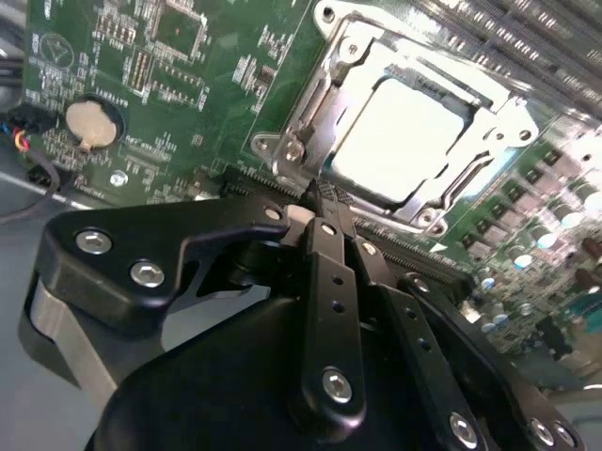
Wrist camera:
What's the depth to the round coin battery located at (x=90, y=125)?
roughly 15.1 cm
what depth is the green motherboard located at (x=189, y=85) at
roughly 14.6 cm
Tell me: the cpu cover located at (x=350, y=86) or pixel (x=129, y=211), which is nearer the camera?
pixel (x=129, y=211)
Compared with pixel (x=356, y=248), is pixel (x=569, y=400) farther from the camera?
yes
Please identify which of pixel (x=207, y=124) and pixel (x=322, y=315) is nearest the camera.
pixel (x=322, y=315)
